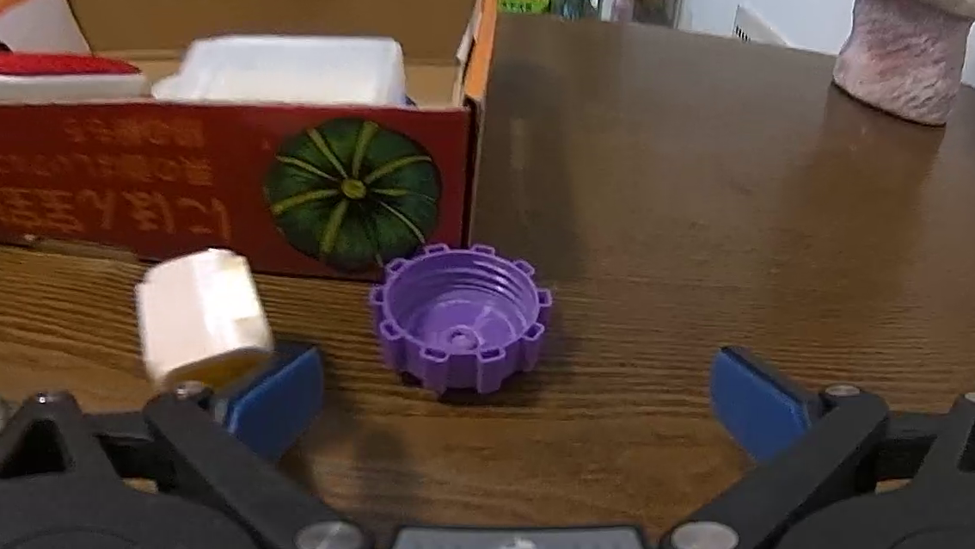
| the purple cap width, estimated (metres) | 0.05 |
